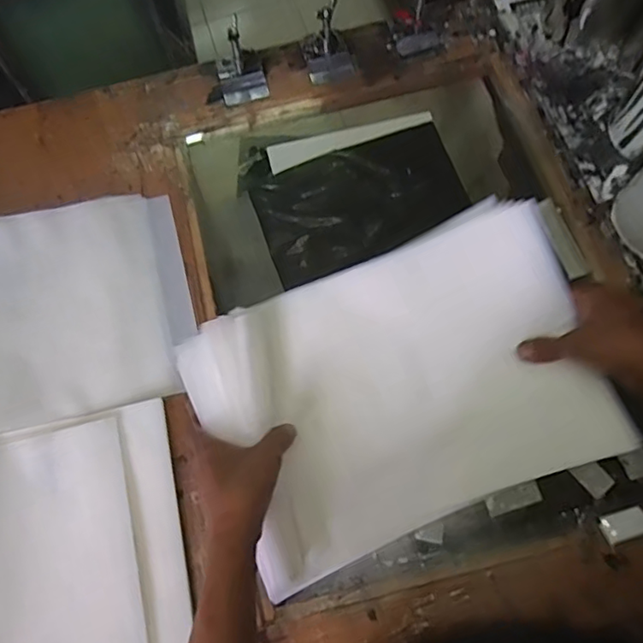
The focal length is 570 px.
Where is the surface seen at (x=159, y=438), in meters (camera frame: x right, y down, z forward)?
(-0.165, 0.118, 0.579)

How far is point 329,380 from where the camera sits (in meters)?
0.580

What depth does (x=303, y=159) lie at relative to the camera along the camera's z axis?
2.315 ft

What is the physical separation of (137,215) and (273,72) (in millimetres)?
266

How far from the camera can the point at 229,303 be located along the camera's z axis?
1.058 meters

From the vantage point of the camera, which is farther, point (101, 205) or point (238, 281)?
point (238, 281)

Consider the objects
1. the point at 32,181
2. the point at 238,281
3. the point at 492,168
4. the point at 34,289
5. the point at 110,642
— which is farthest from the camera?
the point at 238,281

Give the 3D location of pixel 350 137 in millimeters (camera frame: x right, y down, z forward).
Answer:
(37, -231, 705)

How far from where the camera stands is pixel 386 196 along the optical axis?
2.254 ft

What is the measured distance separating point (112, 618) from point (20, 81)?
1.288m

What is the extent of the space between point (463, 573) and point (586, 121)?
534 mm

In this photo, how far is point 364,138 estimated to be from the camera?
0.704m

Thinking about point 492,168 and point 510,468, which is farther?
point 492,168

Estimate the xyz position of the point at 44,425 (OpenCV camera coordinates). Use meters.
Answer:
(-0.281, 0.105, 0.571)

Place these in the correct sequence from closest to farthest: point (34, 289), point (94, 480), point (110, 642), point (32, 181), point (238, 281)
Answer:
point (110, 642), point (94, 480), point (34, 289), point (32, 181), point (238, 281)

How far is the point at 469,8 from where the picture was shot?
76.5 centimetres

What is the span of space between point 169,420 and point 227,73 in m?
0.454

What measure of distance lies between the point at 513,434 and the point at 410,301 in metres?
0.164

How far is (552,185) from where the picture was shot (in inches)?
26.76

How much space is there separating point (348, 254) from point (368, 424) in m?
0.202

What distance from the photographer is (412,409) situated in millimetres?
587

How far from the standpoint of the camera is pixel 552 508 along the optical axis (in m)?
0.572

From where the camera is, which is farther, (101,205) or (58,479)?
(101,205)
